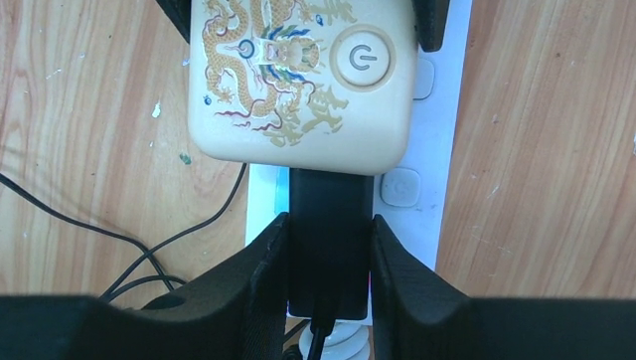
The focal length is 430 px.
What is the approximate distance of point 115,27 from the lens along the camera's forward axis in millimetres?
193

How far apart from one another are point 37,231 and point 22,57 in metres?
0.082

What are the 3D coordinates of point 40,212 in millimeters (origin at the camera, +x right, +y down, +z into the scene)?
(-133, 15, 214)

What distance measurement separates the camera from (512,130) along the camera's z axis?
0.186 m

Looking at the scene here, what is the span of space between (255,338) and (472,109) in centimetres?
14.5

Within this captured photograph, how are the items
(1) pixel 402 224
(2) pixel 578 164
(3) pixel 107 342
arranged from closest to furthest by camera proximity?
(3) pixel 107 342 → (1) pixel 402 224 → (2) pixel 578 164

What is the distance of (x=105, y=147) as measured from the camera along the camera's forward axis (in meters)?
0.205

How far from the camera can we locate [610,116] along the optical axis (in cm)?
18.1

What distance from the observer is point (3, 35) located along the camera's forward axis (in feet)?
0.652

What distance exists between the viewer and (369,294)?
134 millimetres

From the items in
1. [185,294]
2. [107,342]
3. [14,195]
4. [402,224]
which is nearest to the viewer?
[107,342]

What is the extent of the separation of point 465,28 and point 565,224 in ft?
0.347

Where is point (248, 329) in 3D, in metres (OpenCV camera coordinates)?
(-0.012, 0.027, 0.078)

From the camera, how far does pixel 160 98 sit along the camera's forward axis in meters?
0.198

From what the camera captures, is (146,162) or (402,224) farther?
(146,162)

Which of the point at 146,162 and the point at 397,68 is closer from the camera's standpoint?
the point at 397,68

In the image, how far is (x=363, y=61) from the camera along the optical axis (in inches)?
3.93

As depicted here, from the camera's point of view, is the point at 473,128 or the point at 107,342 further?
the point at 473,128

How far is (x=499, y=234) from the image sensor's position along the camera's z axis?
19.6 centimetres

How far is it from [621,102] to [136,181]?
224 millimetres

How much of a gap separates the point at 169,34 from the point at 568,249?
0.683 ft

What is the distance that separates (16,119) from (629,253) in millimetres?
294

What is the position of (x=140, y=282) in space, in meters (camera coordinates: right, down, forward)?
(-0.085, 0.049, 0.213)
